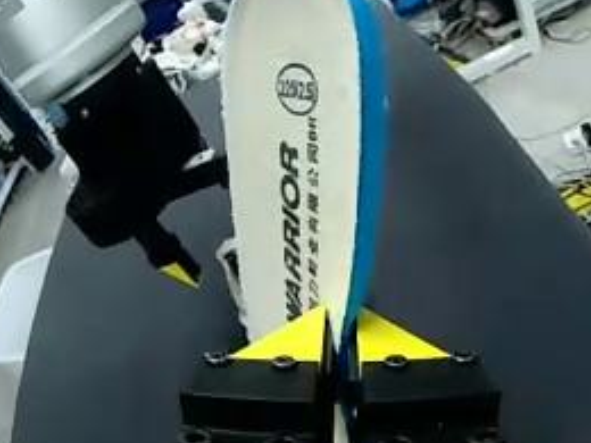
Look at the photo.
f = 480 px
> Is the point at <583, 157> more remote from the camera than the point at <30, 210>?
No.
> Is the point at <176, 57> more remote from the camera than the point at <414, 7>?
No.
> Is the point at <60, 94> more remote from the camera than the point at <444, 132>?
No.
